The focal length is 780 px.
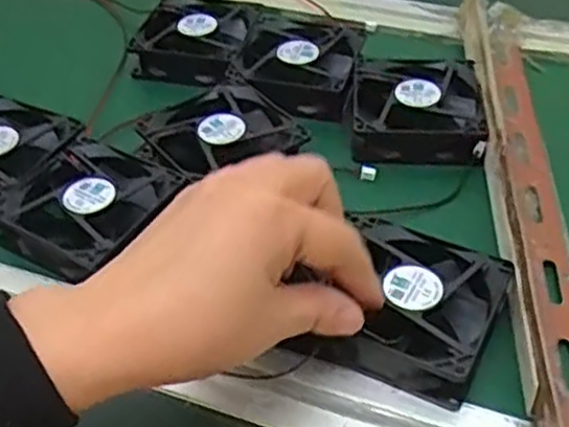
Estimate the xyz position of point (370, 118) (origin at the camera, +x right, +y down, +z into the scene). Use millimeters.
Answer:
(53, -58, 473)

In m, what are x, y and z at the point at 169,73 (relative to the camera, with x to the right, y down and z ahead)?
(-0.081, -0.099, 0.547)

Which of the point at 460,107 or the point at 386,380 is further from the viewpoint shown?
the point at 460,107

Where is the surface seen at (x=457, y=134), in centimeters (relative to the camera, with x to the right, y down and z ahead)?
(10.4, -4.7, 46.6)

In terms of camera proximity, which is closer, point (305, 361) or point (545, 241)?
point (305, 361)

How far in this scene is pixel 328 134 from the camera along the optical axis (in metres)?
0.474

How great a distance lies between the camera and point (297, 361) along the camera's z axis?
35.8 cm

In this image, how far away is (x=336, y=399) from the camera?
35.9 cm

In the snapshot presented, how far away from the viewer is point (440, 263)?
1.292 feet

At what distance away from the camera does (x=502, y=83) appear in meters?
0.522

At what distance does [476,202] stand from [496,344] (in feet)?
0.314

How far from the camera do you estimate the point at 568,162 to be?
477 millimetres

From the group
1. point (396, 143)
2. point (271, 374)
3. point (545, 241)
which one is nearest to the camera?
point (271, 374)

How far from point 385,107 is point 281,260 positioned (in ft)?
0.697

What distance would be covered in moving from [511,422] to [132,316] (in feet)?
0.586

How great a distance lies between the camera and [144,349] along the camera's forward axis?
0.896ft

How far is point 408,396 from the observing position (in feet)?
1.173

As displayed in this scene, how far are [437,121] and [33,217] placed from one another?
0.244 metres

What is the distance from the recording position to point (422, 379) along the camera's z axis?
0.356 metres

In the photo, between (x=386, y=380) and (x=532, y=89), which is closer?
(x=386, y=380)

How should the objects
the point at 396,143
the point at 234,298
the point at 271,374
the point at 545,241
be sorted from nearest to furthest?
the point at 234,298 → the point at 271,374 → the point at 545,241 → the point at 396,143

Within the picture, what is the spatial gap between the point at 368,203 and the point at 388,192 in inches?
0.67

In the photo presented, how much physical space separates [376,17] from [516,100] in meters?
0.143
